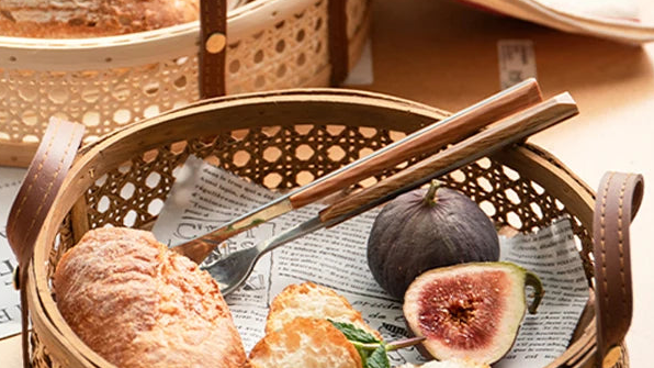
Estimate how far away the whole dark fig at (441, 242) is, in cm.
106.2
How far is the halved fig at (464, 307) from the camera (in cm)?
103.1
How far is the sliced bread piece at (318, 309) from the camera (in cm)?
102.6
